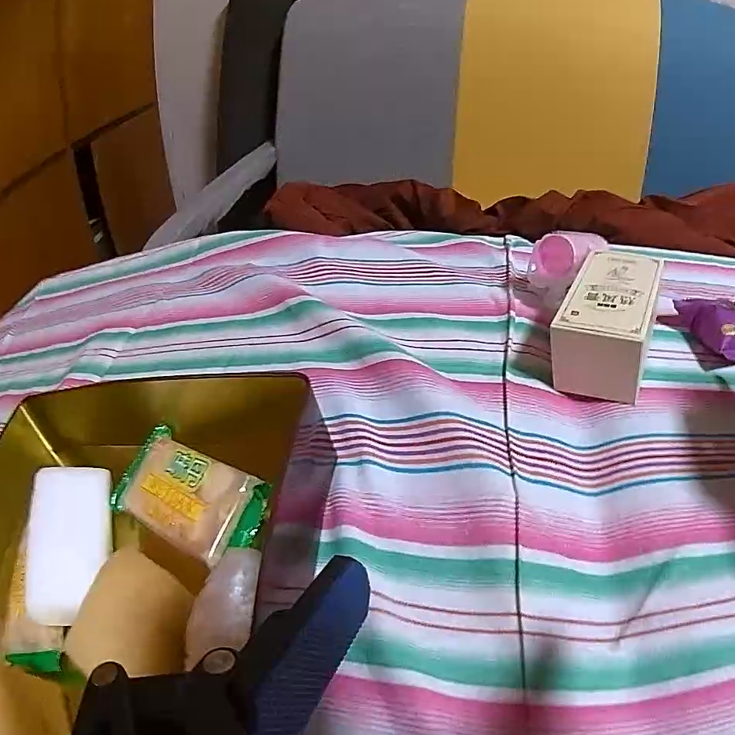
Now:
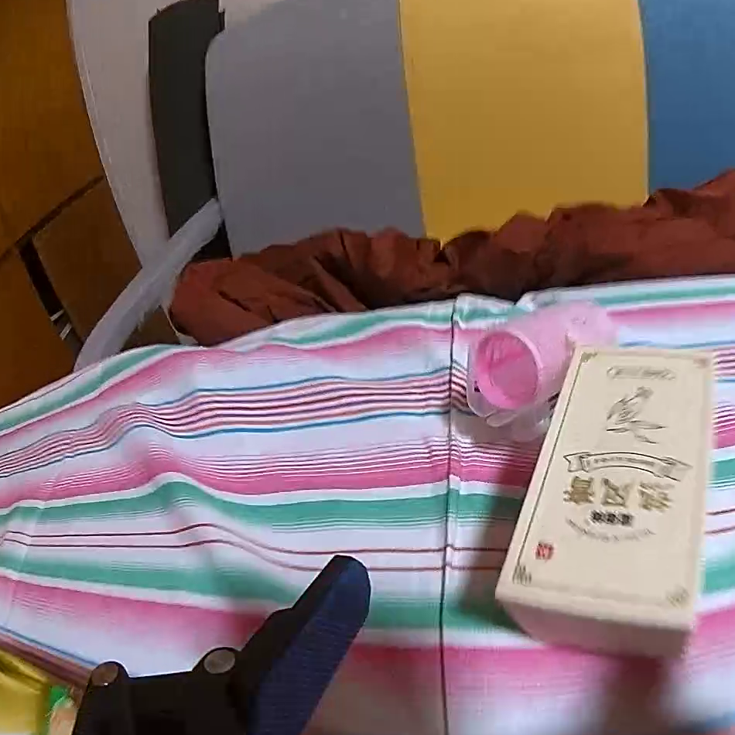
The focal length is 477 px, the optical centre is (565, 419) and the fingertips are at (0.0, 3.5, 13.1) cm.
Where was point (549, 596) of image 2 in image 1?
[577, 326]
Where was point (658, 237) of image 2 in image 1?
[643, 220]
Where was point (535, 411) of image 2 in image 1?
[565, 280]
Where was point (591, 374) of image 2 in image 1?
[599, 260]
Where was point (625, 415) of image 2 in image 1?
[616, 275]
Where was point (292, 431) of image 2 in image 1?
[397, 286]
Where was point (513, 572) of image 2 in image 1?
[560, 320]
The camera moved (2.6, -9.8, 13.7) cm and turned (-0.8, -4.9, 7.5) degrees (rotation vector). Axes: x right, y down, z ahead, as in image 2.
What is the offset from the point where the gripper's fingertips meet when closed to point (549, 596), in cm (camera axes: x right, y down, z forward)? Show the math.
Same point in image 1: (577, 326)
Lens distortion: small
With the camera's turn undone = (577, 326) rotated by (0.8, 4.9, -7.5) degrees = (605, 315)
Shift in y = 315 - 596 = -281 px
Pixels from centre = 315 - 419 = -104 px
Depth = (focal length * move down - pixels from centre * move ahead) / shift = (477 * (-9.8) - (-104) * 13.7) / (-281) = (-4674.6 - (-1424.8)) / (-281) = -3249.8 / (-281) = 11.6 cm
Right of the camera ~ -0.4 cm
Down from the camera ~ 4.5 cm
From the fingertips = (right, down, depth) - fingertips = (-0.4, 4.5, 11.6) - (0.0, 3.5, 13.1) = (-0.4, 1.0, -1.5) cm
Would the fingertips close on that exact spot? yes
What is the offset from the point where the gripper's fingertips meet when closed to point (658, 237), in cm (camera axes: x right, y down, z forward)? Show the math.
Same point in image 1: (643, 220)
Lens distortion: too large to triangulate
Estimated depth ~ 30.2 cm
Right of the camera ~ 6.3 cm
Down from the camera ~ -12.3 cm
From the fingertips = (right, down, depth) - fingertips = (6.3, -12.3, 30.2) - (0.0, 3.5, 13.1) = (6.3, -15.8, 17.1) cm
Would the fingertips close on that exact spot? no
